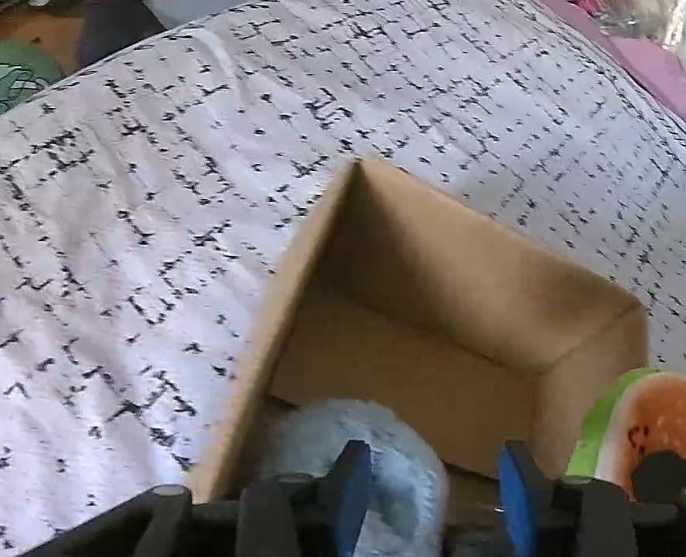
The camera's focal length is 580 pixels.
deeper of pixel [393, 394] and pixel [195, 108]: pixel [195, 108]
nearest to cam (pixel [378, 372]|pixel [650, 305]): pixel [378, 372]
pixel [684, 42] distance from viewpoint: 71.5 cm
pixel [71, 471] z-depth: 22.0 cm
spatial distance pixel [650, 305] to pixel [71, 471]: 40.0 cm
